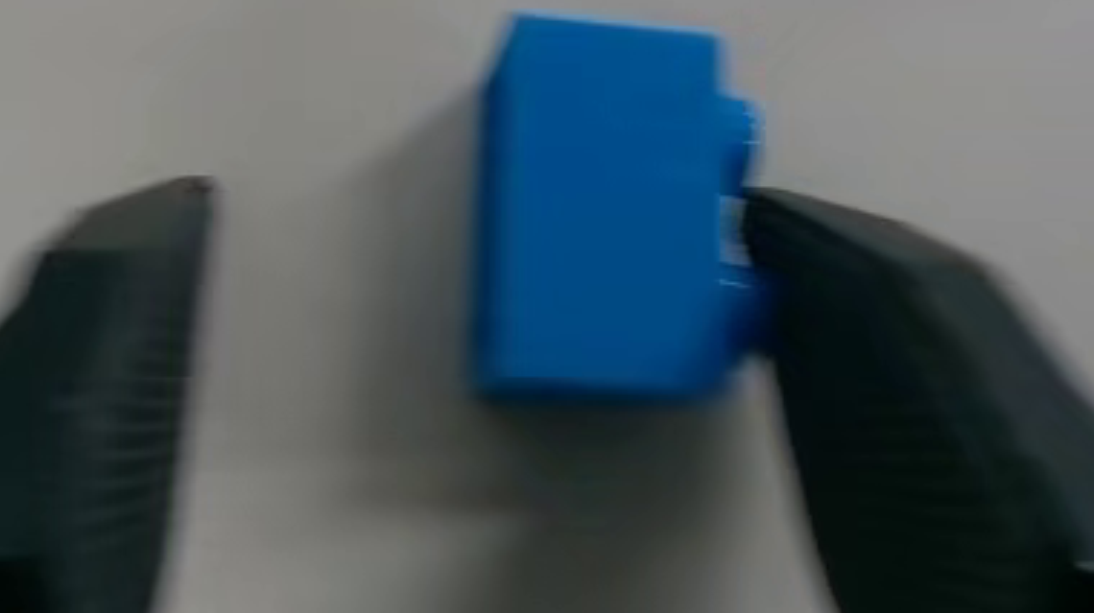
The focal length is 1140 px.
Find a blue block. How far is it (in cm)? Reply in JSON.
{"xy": [617, 145], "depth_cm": 9.9}
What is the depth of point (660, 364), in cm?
9.5
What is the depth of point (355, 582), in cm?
9.9
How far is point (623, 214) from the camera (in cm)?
9.7
